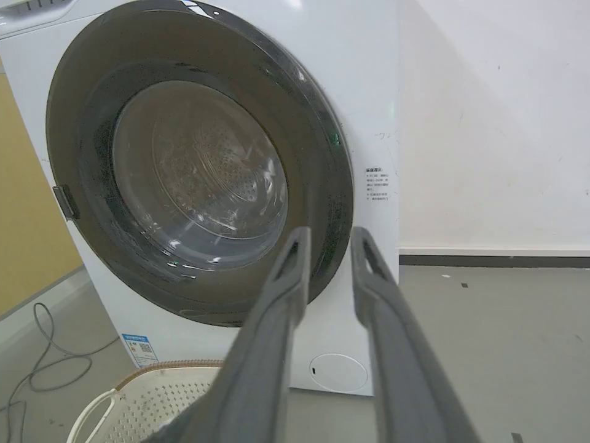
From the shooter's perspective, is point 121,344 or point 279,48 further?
point 121,344

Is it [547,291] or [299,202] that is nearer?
[299,202]

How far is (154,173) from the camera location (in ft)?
1.74

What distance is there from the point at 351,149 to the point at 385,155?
1.75 inches

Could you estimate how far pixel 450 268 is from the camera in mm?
955

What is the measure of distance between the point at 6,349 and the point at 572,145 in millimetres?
1717

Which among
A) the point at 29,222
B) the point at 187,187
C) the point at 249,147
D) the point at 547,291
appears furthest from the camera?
the point at 29,222

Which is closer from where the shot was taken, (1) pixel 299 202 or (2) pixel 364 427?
(1) pixel 299 202

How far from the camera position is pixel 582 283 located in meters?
0.78

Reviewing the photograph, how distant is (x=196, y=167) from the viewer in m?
0.51

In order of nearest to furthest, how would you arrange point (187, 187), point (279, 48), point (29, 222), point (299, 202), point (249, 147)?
point (279, 48)
point (299, 202)
point (249, 147)
point (187, 187)
point (29, 222)

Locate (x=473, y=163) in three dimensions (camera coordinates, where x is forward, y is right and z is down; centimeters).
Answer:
(79.2, 50.0, -16.1)

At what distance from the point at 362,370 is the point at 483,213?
1.989 ft

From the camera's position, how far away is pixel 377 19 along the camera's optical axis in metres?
0.32

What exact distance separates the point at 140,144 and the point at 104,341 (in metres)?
0.69

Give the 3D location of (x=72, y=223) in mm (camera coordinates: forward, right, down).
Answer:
(580, -406, 3)

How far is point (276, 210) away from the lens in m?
0.50

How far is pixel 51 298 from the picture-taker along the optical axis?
110.1cm

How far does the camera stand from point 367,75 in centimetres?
34.6

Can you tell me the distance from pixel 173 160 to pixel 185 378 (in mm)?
405

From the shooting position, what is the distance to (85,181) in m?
0.51

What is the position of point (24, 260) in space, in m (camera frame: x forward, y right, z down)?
(1.016, -0.866, 0.125)

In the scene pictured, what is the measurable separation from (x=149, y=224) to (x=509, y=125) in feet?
2.87
